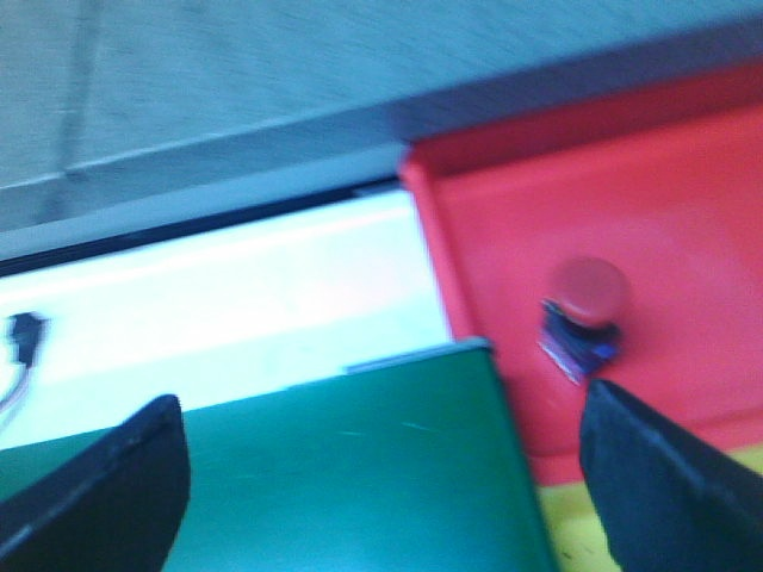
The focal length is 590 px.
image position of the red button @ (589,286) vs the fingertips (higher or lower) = higher
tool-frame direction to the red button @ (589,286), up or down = down
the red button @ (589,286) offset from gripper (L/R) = 103 mm right
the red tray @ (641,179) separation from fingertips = 375 mm
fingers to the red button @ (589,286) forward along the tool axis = 180 mm
